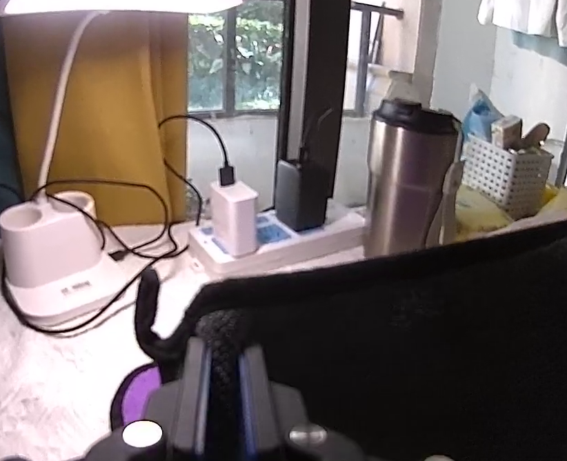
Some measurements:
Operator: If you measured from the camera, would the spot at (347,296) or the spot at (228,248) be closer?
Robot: the spot at (347,296)
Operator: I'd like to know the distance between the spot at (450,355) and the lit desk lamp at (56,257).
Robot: 32.2 centimeters
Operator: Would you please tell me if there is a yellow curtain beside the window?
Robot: Yes, there is.
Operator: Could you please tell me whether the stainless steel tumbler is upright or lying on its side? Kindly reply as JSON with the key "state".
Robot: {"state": "upright"}
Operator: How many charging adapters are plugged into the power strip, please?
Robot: Two adapters
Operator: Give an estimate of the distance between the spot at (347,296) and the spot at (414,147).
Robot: 25.3 centimeters
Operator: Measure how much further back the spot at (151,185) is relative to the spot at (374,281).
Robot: 23.9 centimeters
